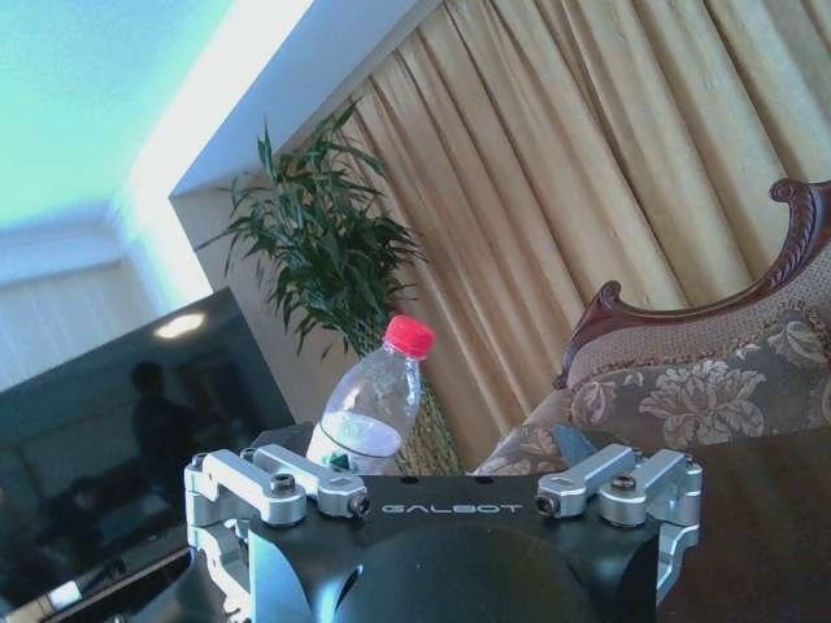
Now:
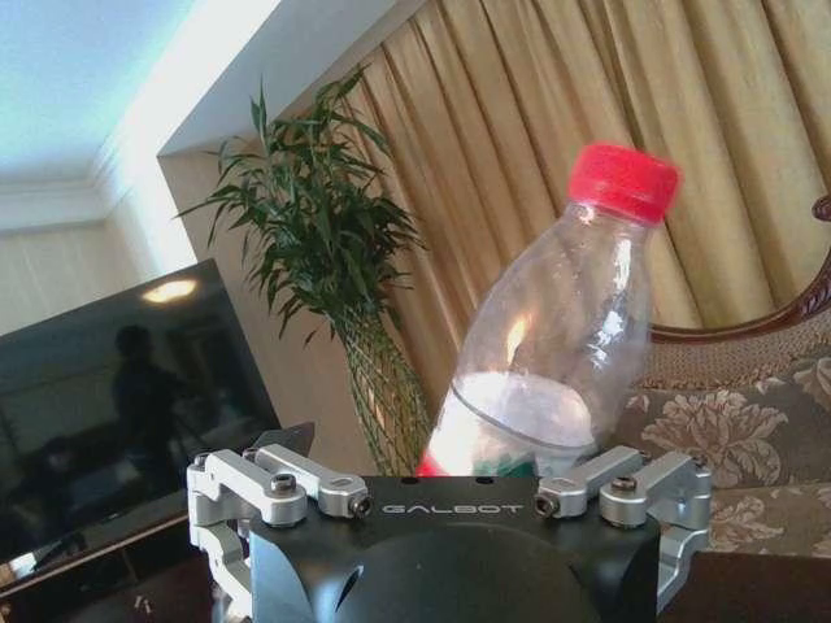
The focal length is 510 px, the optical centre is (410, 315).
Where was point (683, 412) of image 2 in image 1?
[674, 383]
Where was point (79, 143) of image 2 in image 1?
[95, 191]
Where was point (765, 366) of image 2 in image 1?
[743, 335]
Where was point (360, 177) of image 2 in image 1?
[359, 200]
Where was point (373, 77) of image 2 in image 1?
[364, 107]
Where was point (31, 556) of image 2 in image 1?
[73, 584]
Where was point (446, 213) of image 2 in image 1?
[442, 226]
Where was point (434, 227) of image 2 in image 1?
[432, 241]
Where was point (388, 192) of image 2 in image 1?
[387, 212]
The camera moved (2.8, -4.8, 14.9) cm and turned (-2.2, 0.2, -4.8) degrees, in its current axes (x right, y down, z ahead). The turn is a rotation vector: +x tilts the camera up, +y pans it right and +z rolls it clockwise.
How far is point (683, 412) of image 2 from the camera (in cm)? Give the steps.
In image 1: (674, 383)
Lens distortion: small
Without the rotation = (674, 383) rotated by (2.2, -0.2, 4.8) degrees = (665, 385)
Shift in y = 385 - 412 = -27 px
Pixels from centre = 385 - 315 = 70 px
Depth = (focal length * move down - pixels from centre * move ahead) / shift = (510 * (-4.8) - 70 * 14.9) / (-27) = (-2448 - 1043) / (-27) = -3491 / (-27) = 129.3 cm
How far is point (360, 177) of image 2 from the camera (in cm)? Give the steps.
In image 1: (359, 200)
Lens distortion: small
Without the rotation = (359, 200) rotated by (2.2, -0.2, 4.8) degrees = (367, 175)
Shift in x = 367 - 360 = 7 px, too small to triangulate
Depth: about 228.4 cm
